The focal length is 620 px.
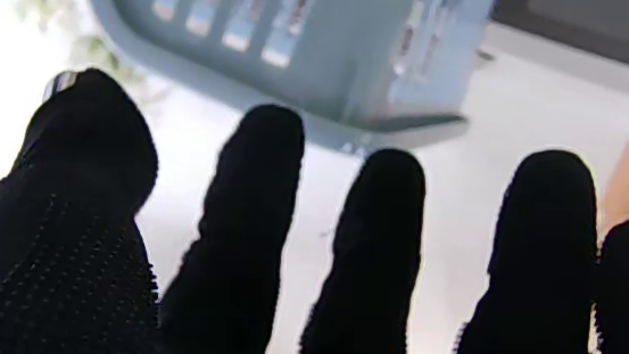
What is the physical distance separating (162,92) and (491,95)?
46.2 centimetres

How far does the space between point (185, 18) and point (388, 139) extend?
104 millimetres

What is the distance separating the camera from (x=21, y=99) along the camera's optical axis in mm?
986

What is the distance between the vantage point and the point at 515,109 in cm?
63.2

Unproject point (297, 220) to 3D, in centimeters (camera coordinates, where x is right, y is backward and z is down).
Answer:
(-2.1, -75.0, 5.1)

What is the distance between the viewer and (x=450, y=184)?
0.662 m

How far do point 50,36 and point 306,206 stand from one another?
518 mm

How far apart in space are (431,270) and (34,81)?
69.1cm

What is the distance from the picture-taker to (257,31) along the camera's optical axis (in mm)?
261

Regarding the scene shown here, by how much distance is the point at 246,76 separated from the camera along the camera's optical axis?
26.2 cm

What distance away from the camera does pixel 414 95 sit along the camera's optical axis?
33.3 cm

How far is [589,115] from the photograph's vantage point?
1.968ft

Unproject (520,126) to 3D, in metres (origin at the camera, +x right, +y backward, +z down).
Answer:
(0.206, -0.630, -0.051)

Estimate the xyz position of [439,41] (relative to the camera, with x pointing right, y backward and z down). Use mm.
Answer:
(70, -351, -77)

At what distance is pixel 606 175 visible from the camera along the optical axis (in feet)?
1.946

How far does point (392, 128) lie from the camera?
0.943ft
